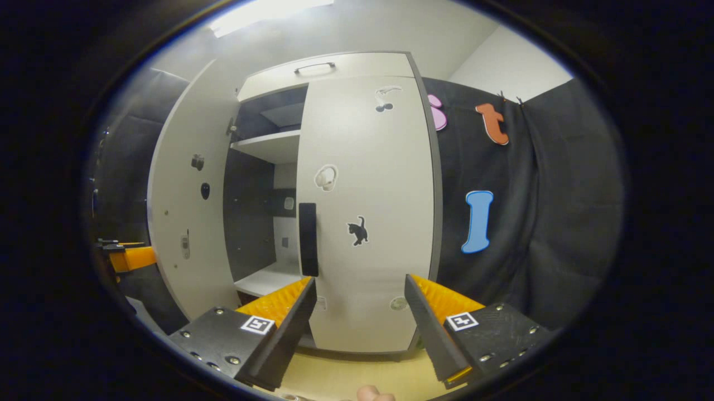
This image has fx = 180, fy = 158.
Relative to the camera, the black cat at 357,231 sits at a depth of 0.325 meters.
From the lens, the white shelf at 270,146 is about 0.419 meters away.
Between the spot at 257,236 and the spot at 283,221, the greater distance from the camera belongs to the spot at 283,221.
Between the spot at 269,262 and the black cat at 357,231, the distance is 0.477 meters.
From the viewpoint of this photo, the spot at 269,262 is 0.594 meters away.
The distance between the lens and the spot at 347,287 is 0.329 meters.
